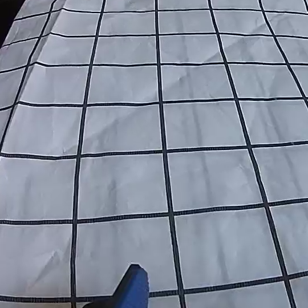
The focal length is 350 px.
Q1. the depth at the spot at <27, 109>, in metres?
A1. 0.209

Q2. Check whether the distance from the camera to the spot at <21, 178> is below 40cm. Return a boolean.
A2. True

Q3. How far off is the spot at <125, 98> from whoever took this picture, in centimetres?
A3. 22.0

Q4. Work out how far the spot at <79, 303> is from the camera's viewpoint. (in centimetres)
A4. 14.0

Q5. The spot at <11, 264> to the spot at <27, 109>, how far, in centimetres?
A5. 9.8

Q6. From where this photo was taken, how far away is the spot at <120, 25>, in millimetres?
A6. 275

